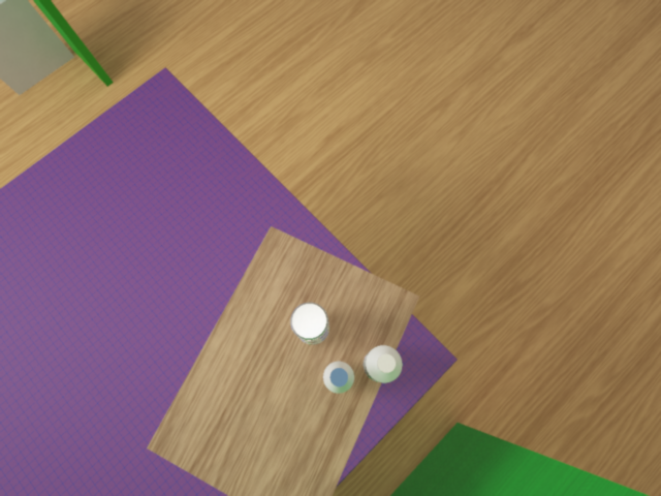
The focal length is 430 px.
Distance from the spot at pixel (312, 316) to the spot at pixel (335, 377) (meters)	0.11 m
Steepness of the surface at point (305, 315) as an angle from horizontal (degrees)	0 degrees
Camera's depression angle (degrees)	74 degrees
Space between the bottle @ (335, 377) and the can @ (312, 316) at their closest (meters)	0.05 m
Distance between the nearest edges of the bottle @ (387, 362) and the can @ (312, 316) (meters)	0.08 m
